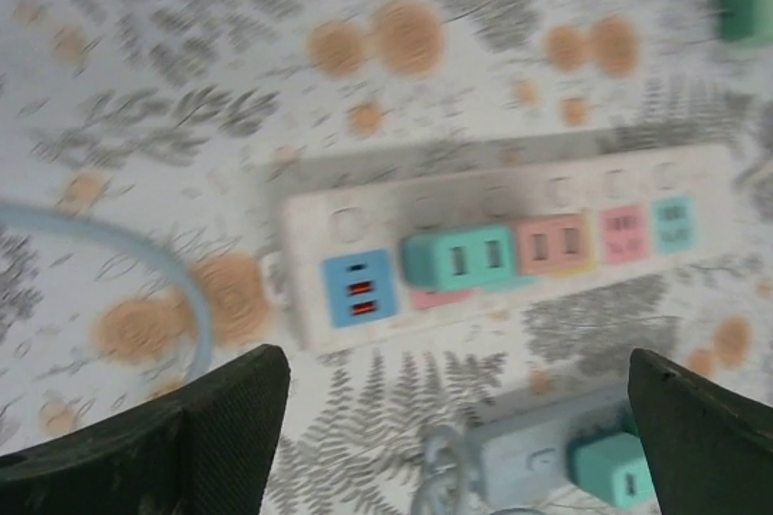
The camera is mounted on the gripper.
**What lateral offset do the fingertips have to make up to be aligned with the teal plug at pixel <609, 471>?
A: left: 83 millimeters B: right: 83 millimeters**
B

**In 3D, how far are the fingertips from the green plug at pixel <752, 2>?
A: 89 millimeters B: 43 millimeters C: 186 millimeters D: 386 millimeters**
D

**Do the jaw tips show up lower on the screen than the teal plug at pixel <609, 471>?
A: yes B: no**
B

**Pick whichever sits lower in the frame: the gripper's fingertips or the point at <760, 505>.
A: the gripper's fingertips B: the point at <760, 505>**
B

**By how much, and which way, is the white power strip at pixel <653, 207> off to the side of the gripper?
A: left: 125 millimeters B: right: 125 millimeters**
B

